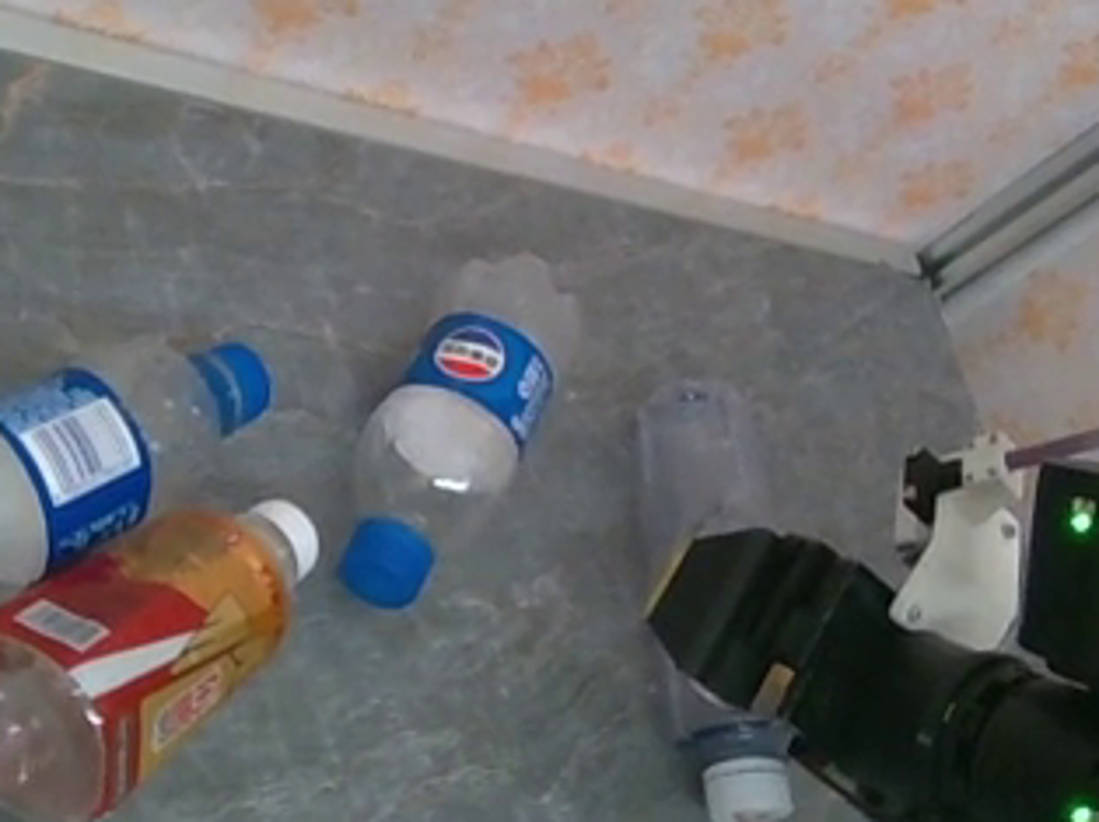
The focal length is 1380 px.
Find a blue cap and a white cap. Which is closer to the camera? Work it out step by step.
Blue cap: pixel (386, 568), depth ≈ 48.0 cm
White cap: pixel (743, 788), depth ≈ 53.3 cm
Comparison: 48.0 < 53.3
Answer: blue cap
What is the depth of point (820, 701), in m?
0.464
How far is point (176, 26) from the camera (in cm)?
61.3
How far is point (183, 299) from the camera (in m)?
0.535
